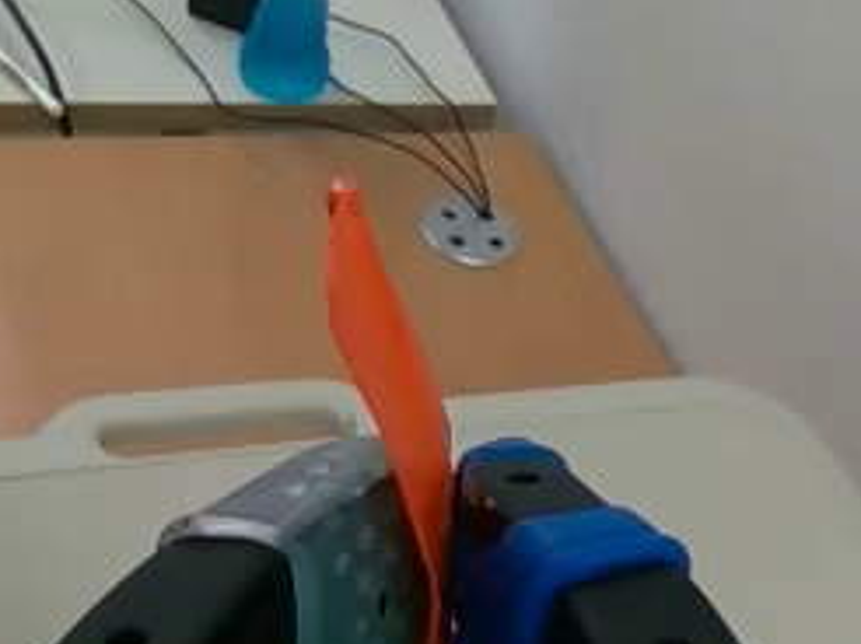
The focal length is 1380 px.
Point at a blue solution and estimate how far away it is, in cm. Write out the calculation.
Pixel: (285, 50)
Opposite edges: (249, 25), (328, 52)
Size in pixels = sqrt((328 - 249)^2 + (52 - 25)^2) = 83 px
Actual size ≈ 6.1 cm
Distance from the camera = focal length * actual size / size in pixels = 1380 * 6.1 / 83 = 101.4 cm
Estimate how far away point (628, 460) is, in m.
0.59
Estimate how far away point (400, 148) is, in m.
1.05
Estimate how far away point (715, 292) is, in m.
0.93
